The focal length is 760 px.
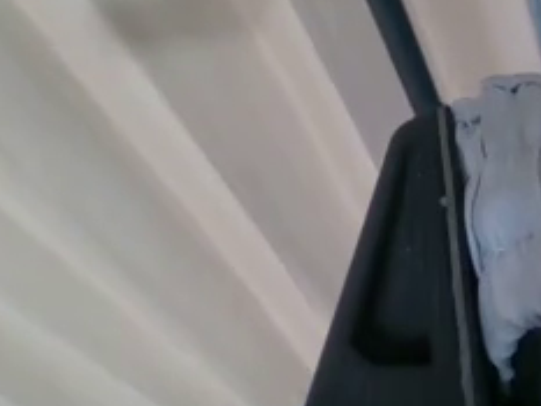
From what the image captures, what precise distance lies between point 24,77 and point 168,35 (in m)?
0.157

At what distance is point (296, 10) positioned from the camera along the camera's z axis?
68.5 cm

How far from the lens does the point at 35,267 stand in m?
1.030

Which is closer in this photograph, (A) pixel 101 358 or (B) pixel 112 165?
(B) pixel 112 165

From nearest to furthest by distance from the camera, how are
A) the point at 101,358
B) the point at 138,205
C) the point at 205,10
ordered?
the point at 205,10, the point at 138,205, the point at 101,358

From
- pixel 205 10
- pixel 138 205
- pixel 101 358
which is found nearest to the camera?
pixel 205 10

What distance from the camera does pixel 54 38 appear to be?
2.428 ft

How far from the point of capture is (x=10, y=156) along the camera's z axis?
0.878 m

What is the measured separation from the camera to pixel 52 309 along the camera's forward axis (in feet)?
3.617

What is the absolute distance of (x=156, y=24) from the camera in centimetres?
72.3

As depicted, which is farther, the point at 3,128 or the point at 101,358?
the point at 101,358

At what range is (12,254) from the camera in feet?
3.320

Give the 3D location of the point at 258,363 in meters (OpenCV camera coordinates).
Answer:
(-0.013, 0.244, 1.183)

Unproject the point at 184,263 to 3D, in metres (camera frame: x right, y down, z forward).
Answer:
(-0.105, 0.077, 1.008)

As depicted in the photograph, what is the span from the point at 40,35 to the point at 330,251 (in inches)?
16.52

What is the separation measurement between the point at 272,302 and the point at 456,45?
47.8cm

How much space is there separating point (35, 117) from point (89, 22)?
15.2cm

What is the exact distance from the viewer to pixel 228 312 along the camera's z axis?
1.083 meters

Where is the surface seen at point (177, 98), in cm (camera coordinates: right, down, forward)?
(-9.0, -10.6, 78.8)

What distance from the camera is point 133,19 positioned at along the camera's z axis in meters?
0.722

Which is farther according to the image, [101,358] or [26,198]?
[101,358]

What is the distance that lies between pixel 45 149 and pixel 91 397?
58.3 cm

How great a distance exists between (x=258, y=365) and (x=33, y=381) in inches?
14.18
